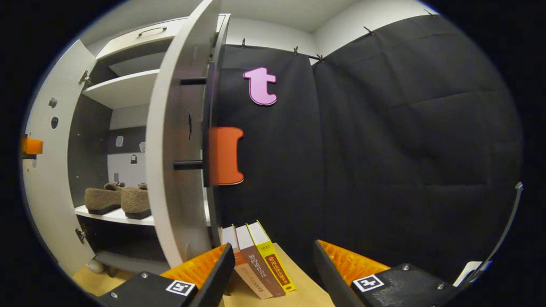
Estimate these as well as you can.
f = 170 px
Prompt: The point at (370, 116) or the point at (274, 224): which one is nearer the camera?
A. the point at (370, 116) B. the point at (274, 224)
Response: A.

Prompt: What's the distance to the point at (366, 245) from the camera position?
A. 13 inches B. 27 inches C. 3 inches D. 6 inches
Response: B.

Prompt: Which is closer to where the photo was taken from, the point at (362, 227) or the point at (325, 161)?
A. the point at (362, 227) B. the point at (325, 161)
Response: A.

